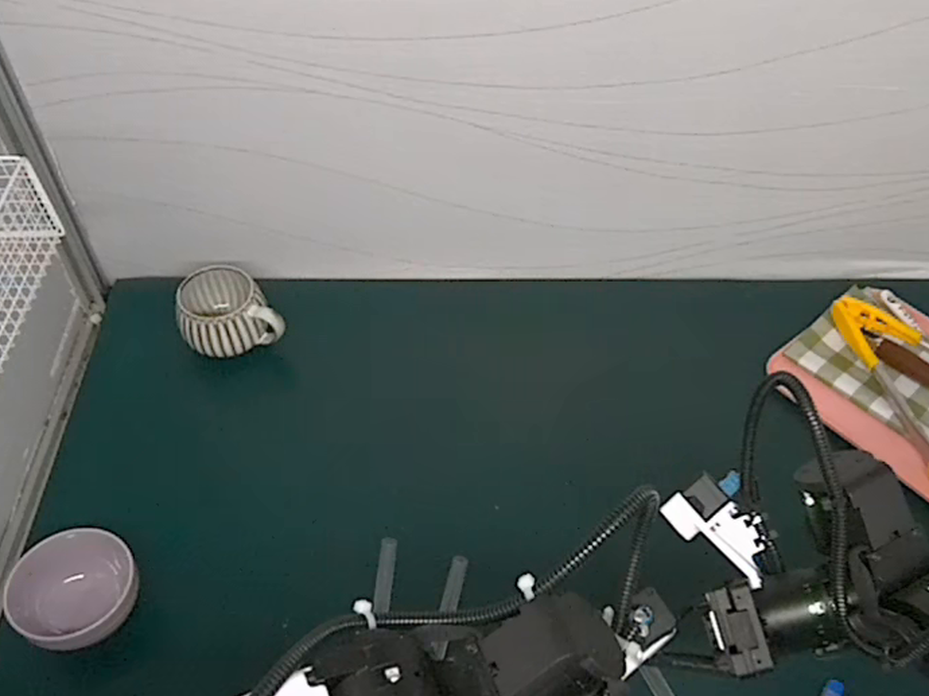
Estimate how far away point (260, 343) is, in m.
1.142
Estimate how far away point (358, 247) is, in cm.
123.0
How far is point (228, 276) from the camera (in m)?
1.166
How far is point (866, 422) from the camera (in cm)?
110.3
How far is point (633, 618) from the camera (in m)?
0.623
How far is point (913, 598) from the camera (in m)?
0.631
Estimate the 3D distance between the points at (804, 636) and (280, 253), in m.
0.802
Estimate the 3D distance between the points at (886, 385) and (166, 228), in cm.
86.9
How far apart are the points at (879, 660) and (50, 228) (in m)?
0.712
